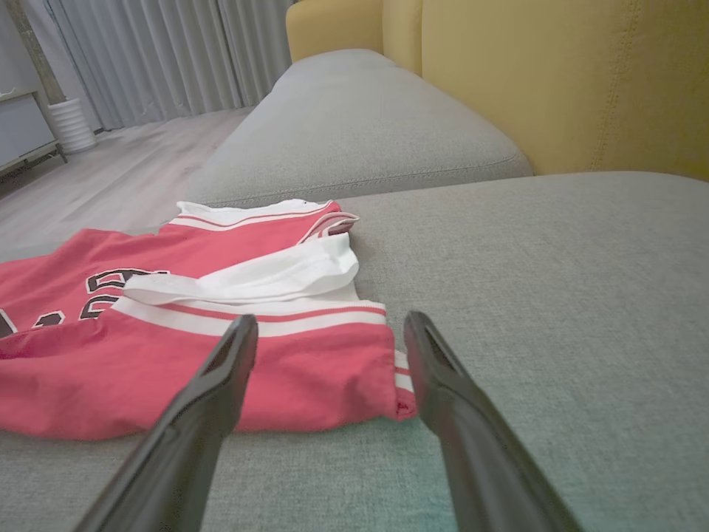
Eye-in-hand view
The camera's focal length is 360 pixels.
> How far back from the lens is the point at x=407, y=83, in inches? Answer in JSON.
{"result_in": 39.2}
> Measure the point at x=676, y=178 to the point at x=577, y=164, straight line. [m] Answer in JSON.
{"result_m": 0.149}
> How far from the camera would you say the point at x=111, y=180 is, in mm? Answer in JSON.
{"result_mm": 1951}
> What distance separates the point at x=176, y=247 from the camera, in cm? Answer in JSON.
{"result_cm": 29.2}
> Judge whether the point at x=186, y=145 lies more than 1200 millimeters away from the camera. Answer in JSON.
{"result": true}
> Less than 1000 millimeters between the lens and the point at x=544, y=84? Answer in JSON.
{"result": true}
